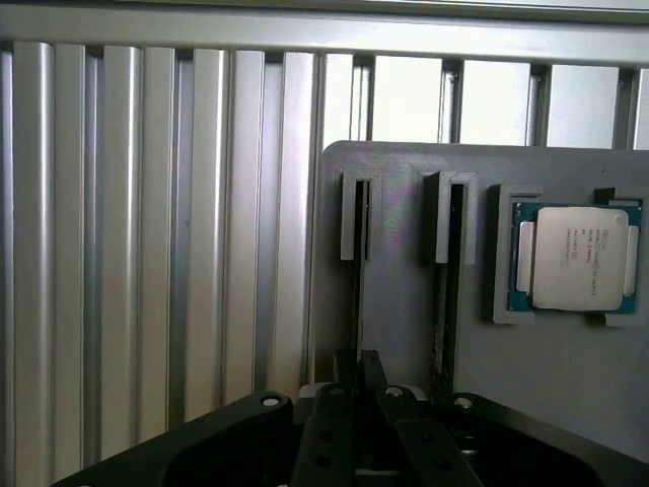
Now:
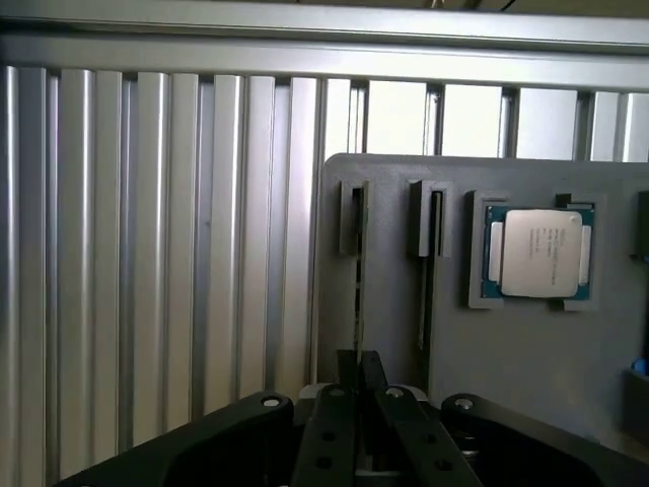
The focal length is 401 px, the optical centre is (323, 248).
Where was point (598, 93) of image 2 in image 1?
[643, 71]
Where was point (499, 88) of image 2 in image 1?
[527, 65]
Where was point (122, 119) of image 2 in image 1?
[87, 99]
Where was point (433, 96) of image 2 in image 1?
[449, 75]
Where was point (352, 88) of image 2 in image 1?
[355, 65]
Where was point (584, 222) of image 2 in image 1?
[630, 222]
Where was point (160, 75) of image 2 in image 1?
[130, 49]
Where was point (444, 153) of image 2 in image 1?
[463, 141]
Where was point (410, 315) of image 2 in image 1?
[422, 329]
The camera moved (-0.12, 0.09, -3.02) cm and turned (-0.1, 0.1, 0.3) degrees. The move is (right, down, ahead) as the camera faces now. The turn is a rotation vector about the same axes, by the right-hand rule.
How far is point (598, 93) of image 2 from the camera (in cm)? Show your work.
In image 1: (643, 71)
Lens distortion: small
Without the rotation = (643, 71) rotated by (0.1, -0.1, -0.3) degrees = (641, 69)
Parallax in x = 641 − 598 = 43 px
Pixels from centre = 641 − 323 = 318 px
Depth = (focal length × move right − pixels from centre × move ahead) / parallax = (401 × (-0.12) − 318 × (-3.02)) / 43 = (-48.12 − (-960.36)) / 43 = 912.24 / 43 = 21.2 cm
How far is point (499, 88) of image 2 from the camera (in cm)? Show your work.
In image 1: (527, 65)
Lens distortion: small
Without the rotation = (527, 65) rotated by (0.1, -0.1, -0.3) degrees = (525, 63)
Parallax in x = 525 − 499 = 26 px
Pixels from centre = 525 − 323 = 202 px
Depth = (focal length × move right − pixels from centre × move ahead) / parallax = (401 × (-0.12) − 202 × (-3.02)) / 26 = (-48.12 − (-610.04)) / 26 = 561.92 / 26 = 21.6 cm
